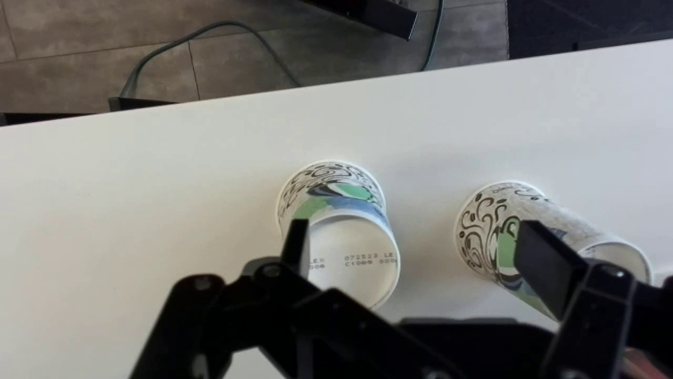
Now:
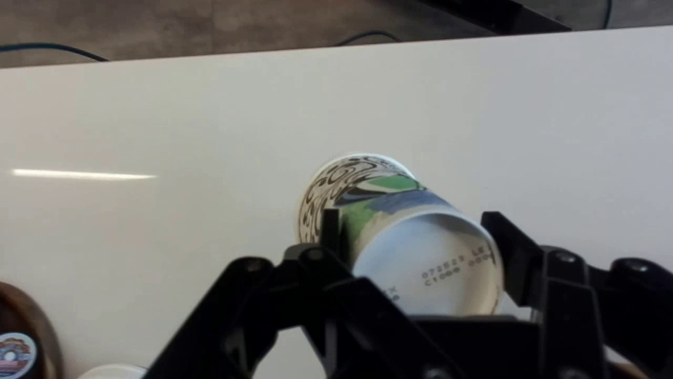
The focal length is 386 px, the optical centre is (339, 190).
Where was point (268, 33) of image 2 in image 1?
[91, 30]
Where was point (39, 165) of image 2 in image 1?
out of view
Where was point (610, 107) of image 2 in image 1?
[517, 134]
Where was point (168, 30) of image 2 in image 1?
out of view
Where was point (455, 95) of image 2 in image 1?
[379, 138]
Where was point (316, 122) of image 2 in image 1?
[230, 187]
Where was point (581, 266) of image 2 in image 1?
on the gripper
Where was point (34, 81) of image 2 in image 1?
out of view
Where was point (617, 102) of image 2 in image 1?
[522, 129]
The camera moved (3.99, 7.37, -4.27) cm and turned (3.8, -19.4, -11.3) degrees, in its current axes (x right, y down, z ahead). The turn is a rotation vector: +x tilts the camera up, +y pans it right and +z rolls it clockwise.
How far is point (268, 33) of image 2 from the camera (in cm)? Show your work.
Same point in image 1: (91, 30)
Lens distortion: small
Without the rotation = (91, 30) rotated by (-3.8, 19.4, 11.3) degrees = (278, 50)
Disparity in y = 50 - 33 = 17 px
Pixels from centre = 50 - 190 = -140 px
Depth = (focal length * move down - pixels from centre * move ahead) / disparity = (386 * 7.37 - (-140) * (-4.27)) / 17 = (2844.82 - 597.8) / 17 = 2247.02 / 17 = 132.2 cm
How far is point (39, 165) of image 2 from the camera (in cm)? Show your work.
Same point in image 1: out of view, so can't triangulate
Depth ~ 46.1 cm
